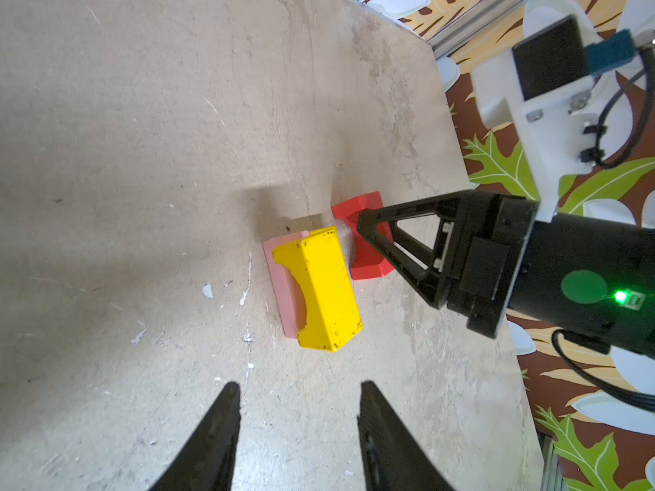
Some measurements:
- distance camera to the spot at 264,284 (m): 0.172
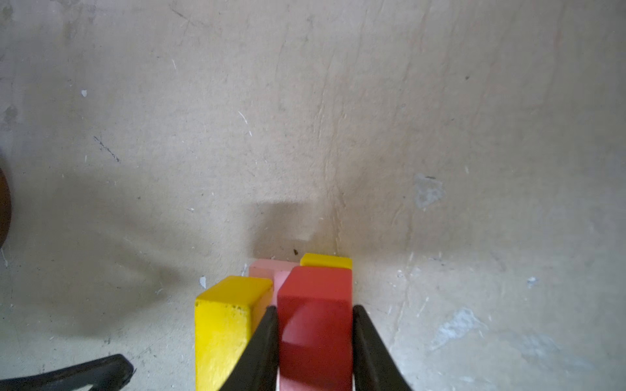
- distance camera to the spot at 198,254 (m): 0.152
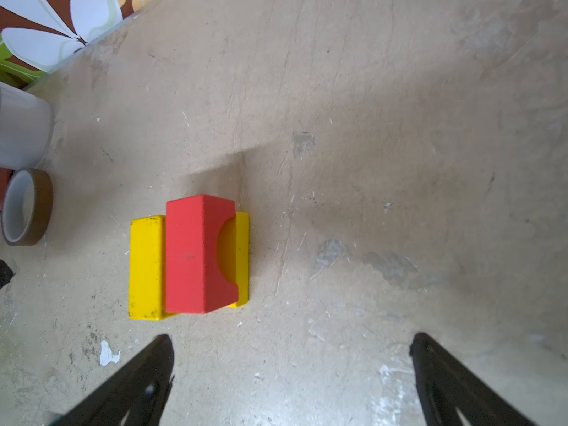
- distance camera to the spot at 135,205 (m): 0.231
